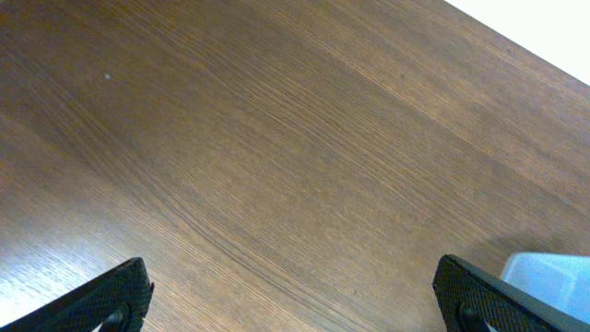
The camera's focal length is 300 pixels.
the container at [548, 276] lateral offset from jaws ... right: 28.8 cm
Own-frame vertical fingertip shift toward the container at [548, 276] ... down
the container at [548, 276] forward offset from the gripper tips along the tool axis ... 17.8 cm
